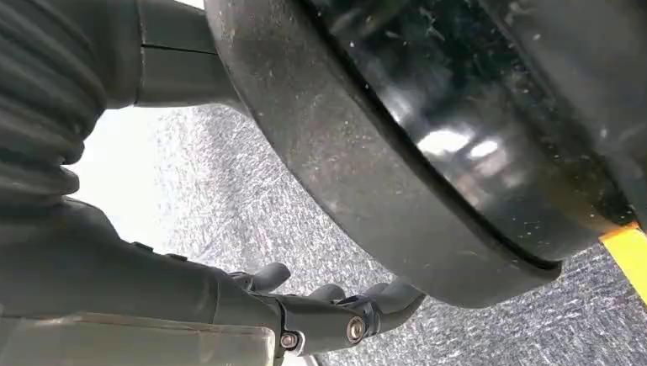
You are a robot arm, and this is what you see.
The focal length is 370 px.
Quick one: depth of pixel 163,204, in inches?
That's 57.5 inches.
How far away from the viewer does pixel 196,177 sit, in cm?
Roughly 132.8 centimeters.
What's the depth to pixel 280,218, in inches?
Roughly 38.9 inches from the viewpoint.
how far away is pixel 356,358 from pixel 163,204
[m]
Somewhere around 1.041 meters.
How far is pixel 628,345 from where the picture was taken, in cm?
Maybe 46.3 centimeters.
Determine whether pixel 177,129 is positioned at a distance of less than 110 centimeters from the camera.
no
